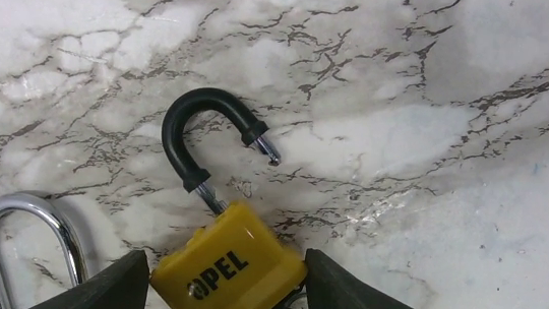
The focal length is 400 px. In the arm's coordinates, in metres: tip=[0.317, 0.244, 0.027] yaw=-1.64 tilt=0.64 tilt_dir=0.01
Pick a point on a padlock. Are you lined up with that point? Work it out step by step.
Padlock: at (229, 283)
Where the gripper would land, going straight down: (225, 261)
Error right in the image ≈ 0.003 m
Error up in the image ≈ -0.001 m
Image right, in the arm's axes = (cos(yaw), sin(yaw)) = (cos(-1.64), sin(-1.64)) = (-0.069, -0.998)
Image up, in the arm's axes = (-sin(yaw), cos(yaw)) = (0.998, -0.069)
Move = error right * image right + error up * image up = 0.003 * (-0.069, -0.998) + (-0.001) * (0.998, -0.069) = (-0.001, -0.003) m
New position = tip + move = (0.317, 0.244) + (-0.001, -0.003) = (0.316, 0.241) m
Length of the move = sqrt((-0.001)^2 + (-0.003)^2) = 0.003 m
Lined up (within 0.02 m)? 0.003 < 0.02, so yes
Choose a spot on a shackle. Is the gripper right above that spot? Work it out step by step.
Shackle: at (18, 201)
Where the gripper would land, going straight down: (225, 261)
Error right in the image ≈ -0.081 m
Error up in the image ≈ 0.021 m
Image right, in the arm's axes = (cos(yaw), sin(yaw)) = (cos(-1.64), sin(-1.64)) = (-0.069, -0.998)
Image up, in the arm's axes = (-sin(yaw), cos(yaw)) = (0.998, -0.069)
Move = error right * image right + error up * image up = -0.081 * (-0.069, -0.998) + 0.021 * (0.998, -0.069) = (0.027, 0.079) m
New position = tip + move = (0.317, 0.244) + (0.027, 0.079) = (0.344, 0.323) m
Length of the move = sqrt(0.027^2 + 0.079^2) = 0.083 m
Lined up (within 0.02 m)? 0.083 >= 0.02, so no
